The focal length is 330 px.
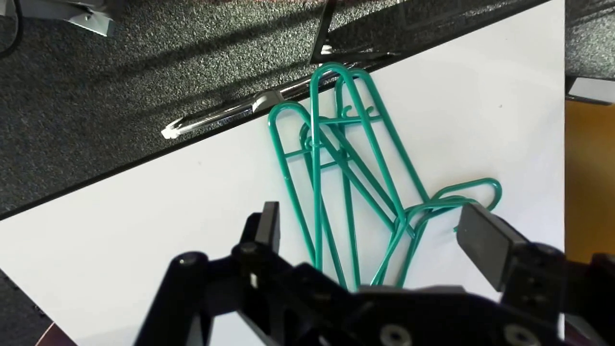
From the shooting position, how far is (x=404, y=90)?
1.299ft

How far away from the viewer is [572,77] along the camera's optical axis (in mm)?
430

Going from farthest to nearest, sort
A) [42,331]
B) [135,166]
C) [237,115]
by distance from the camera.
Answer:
1. [42,331]
2. [237,115]
3. [135,166]

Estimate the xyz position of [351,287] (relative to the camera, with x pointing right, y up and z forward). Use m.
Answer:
(0.075, -0.175, 0.502)

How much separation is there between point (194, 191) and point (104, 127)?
2.767ft

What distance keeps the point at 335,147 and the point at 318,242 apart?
124 millimetres

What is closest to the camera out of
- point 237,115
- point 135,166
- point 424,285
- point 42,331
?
point 135,166

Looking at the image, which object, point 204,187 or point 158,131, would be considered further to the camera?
point 158,131

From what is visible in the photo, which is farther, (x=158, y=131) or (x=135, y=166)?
(x=158, y=131)

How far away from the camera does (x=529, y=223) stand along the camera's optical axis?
0.52 m

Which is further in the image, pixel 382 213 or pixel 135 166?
pixel 382 213

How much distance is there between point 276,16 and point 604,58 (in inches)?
49.90

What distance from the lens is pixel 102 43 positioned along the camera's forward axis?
0.96m

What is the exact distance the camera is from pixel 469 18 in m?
1.12

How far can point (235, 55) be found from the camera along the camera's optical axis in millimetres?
1035

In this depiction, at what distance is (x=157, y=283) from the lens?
0.44 metres

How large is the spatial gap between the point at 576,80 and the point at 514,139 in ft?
0.33

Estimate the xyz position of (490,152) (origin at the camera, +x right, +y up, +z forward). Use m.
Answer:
(0.259, 0.028, 0.453)

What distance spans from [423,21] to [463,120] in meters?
0.82

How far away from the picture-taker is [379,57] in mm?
955

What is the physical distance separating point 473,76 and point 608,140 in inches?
16.39

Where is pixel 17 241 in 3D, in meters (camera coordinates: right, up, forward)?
(-0.334, -0.081, 0.385)

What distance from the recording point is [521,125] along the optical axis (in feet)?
1.46
